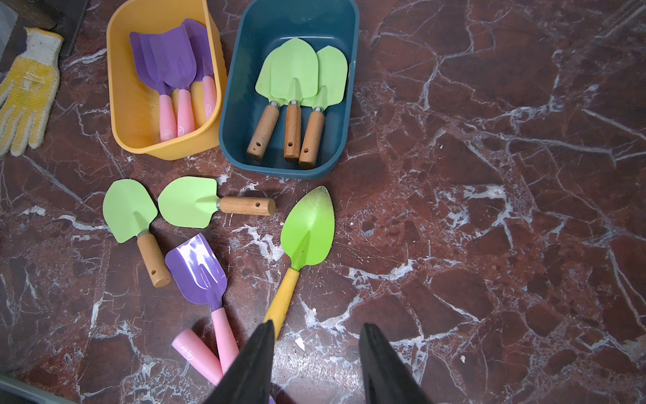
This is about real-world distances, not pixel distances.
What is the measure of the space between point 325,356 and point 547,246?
1.007 ft

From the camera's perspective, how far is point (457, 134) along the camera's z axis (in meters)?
0.32

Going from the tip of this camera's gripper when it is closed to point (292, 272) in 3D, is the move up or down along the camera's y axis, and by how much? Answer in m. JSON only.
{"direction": "down", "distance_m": 0.036}

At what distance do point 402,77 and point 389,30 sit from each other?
8.0cm

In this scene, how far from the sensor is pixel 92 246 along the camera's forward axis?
367mm

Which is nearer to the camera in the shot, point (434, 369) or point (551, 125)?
point (434, 369)

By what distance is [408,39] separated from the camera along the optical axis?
35.1 cm

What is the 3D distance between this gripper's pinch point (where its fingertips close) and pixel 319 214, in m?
0.22

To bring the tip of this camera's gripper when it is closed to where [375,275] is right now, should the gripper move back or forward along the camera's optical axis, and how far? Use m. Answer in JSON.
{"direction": "forward", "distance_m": 0.208}

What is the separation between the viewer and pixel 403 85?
0.34 meters

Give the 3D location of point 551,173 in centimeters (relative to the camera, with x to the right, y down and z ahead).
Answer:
(30.7, -3.7, 29.5)

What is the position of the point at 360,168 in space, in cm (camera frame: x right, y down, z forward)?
(6.5, -4.8, 32.9)

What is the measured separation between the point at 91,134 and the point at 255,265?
377 mm

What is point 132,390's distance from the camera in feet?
1.05

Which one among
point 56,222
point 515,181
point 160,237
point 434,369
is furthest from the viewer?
point 56,222

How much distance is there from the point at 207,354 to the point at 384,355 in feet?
1.02

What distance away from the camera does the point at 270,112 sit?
0.33 meters

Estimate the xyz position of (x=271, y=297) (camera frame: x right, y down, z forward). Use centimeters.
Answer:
(-6.2, 12.2, 31.7)

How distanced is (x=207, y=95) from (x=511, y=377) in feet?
1.73

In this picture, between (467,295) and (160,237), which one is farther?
(160,237)

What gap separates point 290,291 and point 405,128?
26.7cm

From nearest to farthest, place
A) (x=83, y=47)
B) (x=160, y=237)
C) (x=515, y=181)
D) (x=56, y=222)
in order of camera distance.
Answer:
(x=515, y=181) → (x=160, y=237) → (x=56, y=222) → (x=83, y=47)

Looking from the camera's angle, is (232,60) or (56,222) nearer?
(232,60)

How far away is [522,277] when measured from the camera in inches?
11.02

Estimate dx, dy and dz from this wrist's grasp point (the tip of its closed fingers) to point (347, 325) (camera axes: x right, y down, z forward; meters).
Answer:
(0.041, 0.098, 0.202)

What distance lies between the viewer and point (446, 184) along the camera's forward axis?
31.0cm

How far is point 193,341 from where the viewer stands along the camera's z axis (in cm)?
29.8
